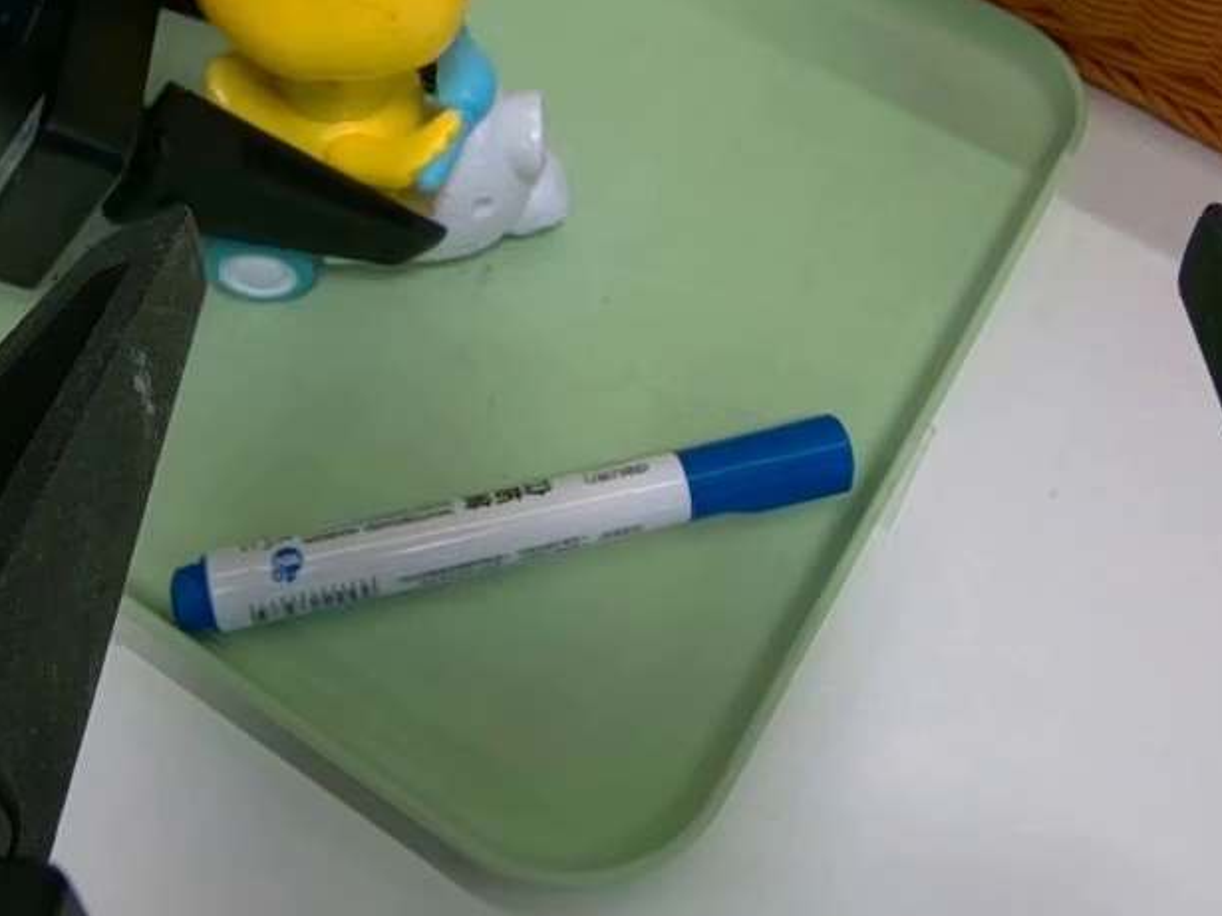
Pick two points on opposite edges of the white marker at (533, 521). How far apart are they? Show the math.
Physical size ≈ 14.5 cm
Edges: (172, 603), (852, 450)
Size in the image = sqrt((852 - 172)^2 + (603 - 450)^2) = 697 px
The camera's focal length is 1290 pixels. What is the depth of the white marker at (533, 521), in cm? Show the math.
Distance from the camera = focal length * physical size / size in the image = 1290 * 14.5 / 697 = 26.8 cm
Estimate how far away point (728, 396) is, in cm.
30.4
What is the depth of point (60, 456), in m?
0.085
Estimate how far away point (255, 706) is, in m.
0.248
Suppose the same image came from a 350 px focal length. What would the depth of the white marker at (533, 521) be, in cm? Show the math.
Distance from the camera = focal length * physical size / size in the image = 350 * 14.5 / 697 = 7.3 cm
